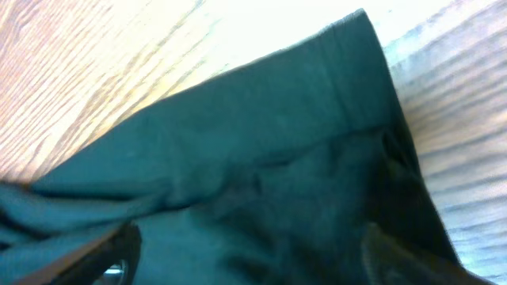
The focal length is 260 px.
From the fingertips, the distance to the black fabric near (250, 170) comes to 48 millimeters.
